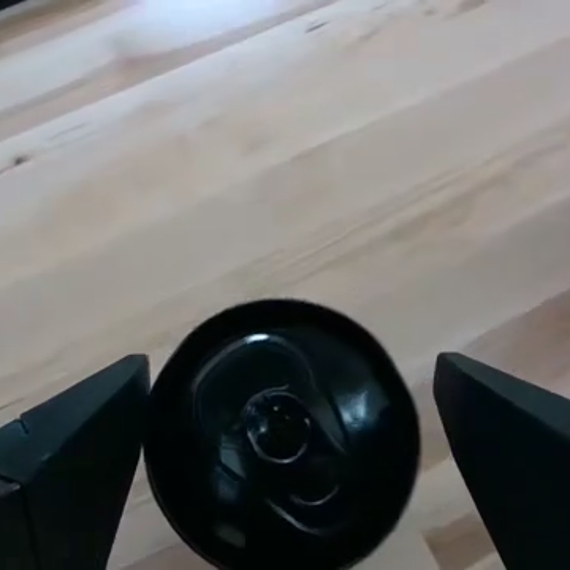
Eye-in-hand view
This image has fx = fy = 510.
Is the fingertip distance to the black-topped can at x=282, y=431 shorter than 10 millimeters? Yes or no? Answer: no
